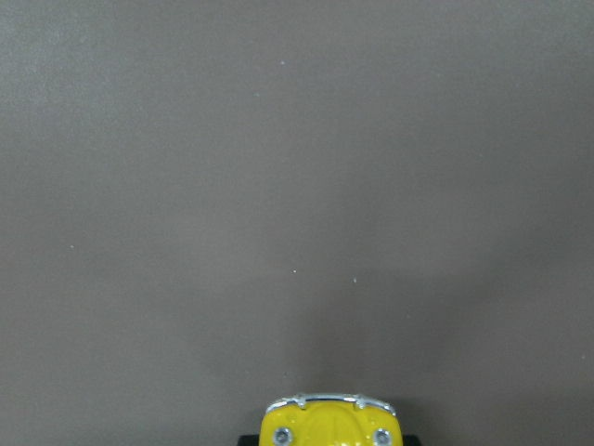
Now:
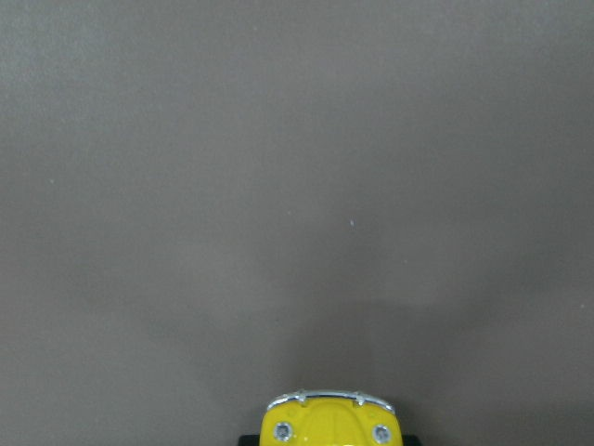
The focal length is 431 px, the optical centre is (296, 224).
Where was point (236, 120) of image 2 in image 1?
[242, 184]
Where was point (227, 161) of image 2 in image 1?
[235, 223]
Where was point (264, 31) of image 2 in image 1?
[266, 98]
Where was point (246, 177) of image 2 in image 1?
[253, 238]
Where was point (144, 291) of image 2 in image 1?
[160, 347]
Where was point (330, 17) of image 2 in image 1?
[330, 81]
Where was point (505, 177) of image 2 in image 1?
[505, 231]
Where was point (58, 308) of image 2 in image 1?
[82, 363]
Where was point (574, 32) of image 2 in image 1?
[573, 86]
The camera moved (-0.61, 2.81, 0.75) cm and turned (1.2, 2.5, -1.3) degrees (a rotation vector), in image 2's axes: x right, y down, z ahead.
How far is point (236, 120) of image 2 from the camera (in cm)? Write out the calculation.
Same point in image 1: (242, 184)
Lens distortion: small
Corrected for the turn = (242, 184) rotated by (-1.2, -2.5, 1.3) degrees = (224, 191)
Shift in y = 191 - 120 = 71 px
Pixels from centre = 191 - 224 = -33 px
Depth = (focal length · move down - pixels from centre · move ahead) / shift = (431 · 2.81 - (-33) · 0.75) / 71 = (1211.11 - (-24.75)) / 71 = 1235.86 / 71 = 17.4 cm
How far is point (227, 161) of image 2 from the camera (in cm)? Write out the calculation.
Same point in image 1: (235, 223)
Lens distortion: small
Corrected for the turn = (235, 223) rotated by (-1.2, -2.5, 1.3) degrees = (216, 230)
Shift in y = 230 - 161 = 69 px
Pixels from centre = 230 - 224 = 6 px
Depth = (focal length · move down - pixels from centre · move ahead) / shift = (431 · 2.81 - 6 · 0.75) / 69 = (1211.11 - 4.5) / 69 = 1206.61 / 69 = 17.5 cm
